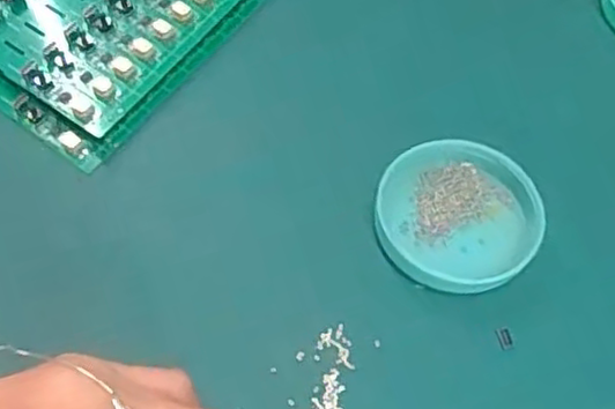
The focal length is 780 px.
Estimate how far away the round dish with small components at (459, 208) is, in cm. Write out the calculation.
Edges: (373, 217), (546, 217)
Actual size: about 7.1 cm
Size in pixels = 546 - 373 = 173 px
Distance from the camera = focal length * actual size / size in pixels = 780 * 7.1 / 173 = 32.0 cm
